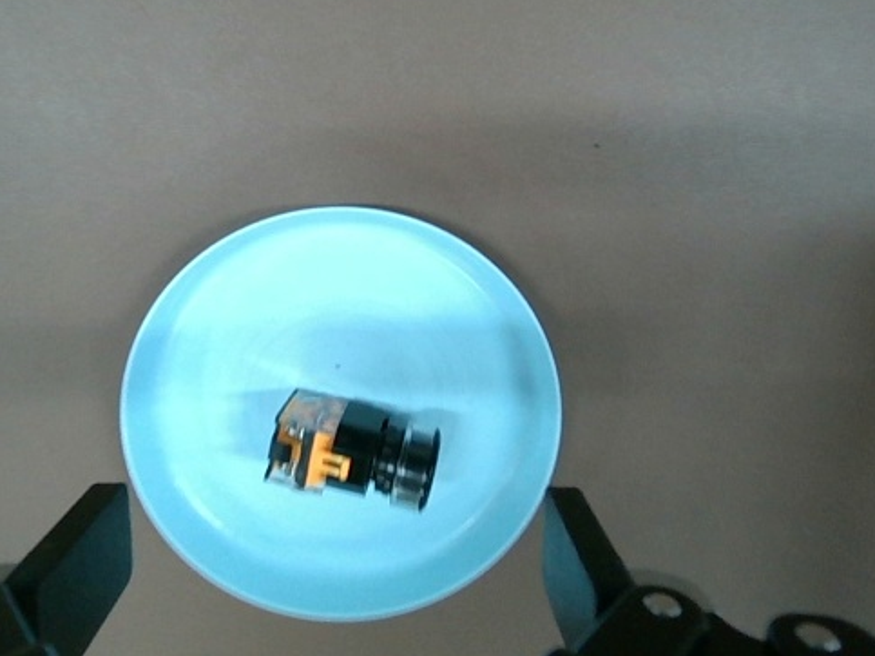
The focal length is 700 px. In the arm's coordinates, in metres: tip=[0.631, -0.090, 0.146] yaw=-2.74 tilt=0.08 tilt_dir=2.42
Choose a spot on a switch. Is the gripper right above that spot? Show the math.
Switch: at (352, 455)
Spot straight below the gripper: (345, 350)
Offset right in the picture ≈ 0.002 m
Offset up in the picture ≈ -0.032 m
Picture right, in the arm's axes = (cos(yaw), sin(yaw)) = (cos(-2.74), sin(-2.74)) = (-0.920, -0.391)
Picture up, in the arm's axes = (-sin(yaw), cos(yaw)) = (0.391, -0.920)
Move = offset right × picture right + offset up × picture up = 0.002 × (-0.920, -0.391) + (-0.032) × (0.391, -0.920) = (-0.014, 0.029) m
New position = tip + move = (0.631, -0.090) + (-0.014, 0.029) = (0.617, -0.061) m
Length of the move = √((-0.014)² + 0.029²) = 0.032 m
Lined up (within 0.02 m)? 0.032 ≥ 0.02, so no
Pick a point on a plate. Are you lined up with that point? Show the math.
Plate: at (337, 296)
Spot straight below the gripper: (345, 350)
Offset right in the picture ≈ -0.002 m
Offset up in the picture ≈ 0.025 m
Picture right, in the arm's axes = (cos(yaw), sin(yaw)) = (cos(-2.74), sin(-2.74)) = (-0.920, -0.391)
Picture up, in the arm's axes = (-sin(yaw), cos(yaw)) = (0.391, -0.920)
Move = offset right × picture right + offset up × picture up = -0.002 × (-0.920, -0.391) + 0.025 × (0.391, -0.920) = (0.012, -0.022) m
New position = tip + move = (0.631, -0.090) + (0.012, -0.022) = (0.643, -0.112) m
Length of the move = √(0.012² + (-0.022)²) = 0.025 m
Lined up (within 0.02 m)? 0.025 ≥ 0.02, so no
